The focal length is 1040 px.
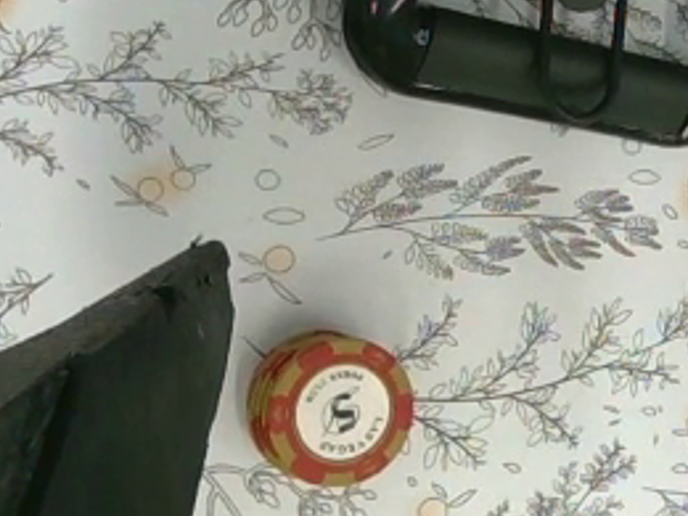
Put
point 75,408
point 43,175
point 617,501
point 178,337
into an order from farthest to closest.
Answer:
1. point 617,501
2. point 43,175
3. point 178,337
4. point 75,408

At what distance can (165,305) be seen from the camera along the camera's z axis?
12.7cm

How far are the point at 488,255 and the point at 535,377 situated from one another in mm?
42

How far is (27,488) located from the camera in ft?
0.304

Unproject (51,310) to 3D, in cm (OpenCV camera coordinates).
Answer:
(-7.5, 1.3, 28.7)

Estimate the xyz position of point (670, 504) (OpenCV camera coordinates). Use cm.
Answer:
(10.8, 8.1, 34.1)

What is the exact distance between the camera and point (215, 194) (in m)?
0.294

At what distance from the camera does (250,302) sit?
300 mm

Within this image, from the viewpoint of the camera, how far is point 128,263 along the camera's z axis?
0.291 metres

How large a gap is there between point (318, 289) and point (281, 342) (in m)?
0.018

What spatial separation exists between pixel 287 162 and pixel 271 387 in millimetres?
62

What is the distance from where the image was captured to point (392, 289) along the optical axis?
1.015 feet

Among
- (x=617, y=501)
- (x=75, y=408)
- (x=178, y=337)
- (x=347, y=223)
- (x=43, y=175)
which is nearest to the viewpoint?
(x=75, y=408)

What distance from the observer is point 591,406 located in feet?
1.082

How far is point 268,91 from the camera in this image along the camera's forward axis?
0.294 metres

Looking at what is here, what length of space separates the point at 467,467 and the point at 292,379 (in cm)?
7.0

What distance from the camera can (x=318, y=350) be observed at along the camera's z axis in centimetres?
28.5

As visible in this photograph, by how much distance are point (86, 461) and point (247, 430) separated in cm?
20.1

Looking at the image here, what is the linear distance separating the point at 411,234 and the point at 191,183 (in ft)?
0.213

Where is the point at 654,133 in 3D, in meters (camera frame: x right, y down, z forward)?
(0.095, -0.038, 0.309)

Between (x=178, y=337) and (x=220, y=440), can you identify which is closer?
(x=178, y=337)

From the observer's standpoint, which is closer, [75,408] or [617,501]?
[75,408]
